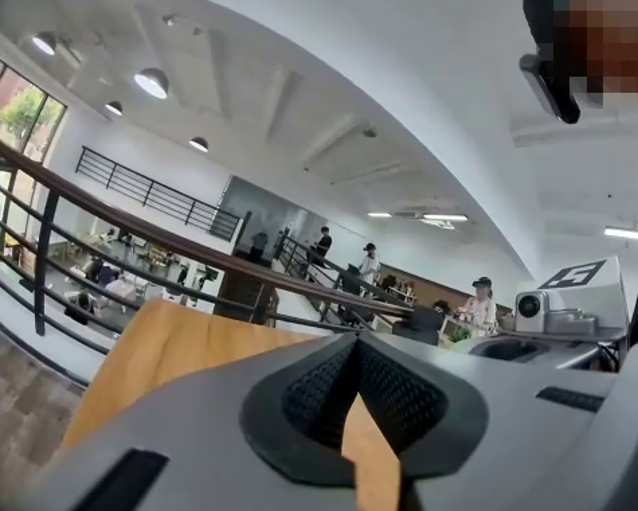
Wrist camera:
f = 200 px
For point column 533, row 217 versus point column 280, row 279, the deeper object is point column 533, row 217.
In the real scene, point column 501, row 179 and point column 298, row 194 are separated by five hundred sixty-three centimetres, point to point.
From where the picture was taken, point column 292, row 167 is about six hundred eighteen centimetres away.
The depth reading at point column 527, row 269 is two hundred twenty-eight centimetres.
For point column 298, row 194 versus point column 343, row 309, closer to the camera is point column 343, row 309.
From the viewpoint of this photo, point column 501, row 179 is one hundred sixty-two centimetres away.
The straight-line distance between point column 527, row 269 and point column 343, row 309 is three hundred twelve centimetres.
